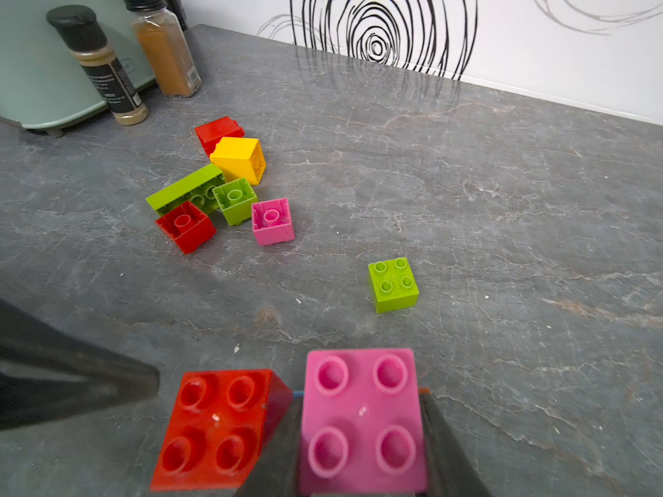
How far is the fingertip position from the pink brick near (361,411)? About 1.0 in.
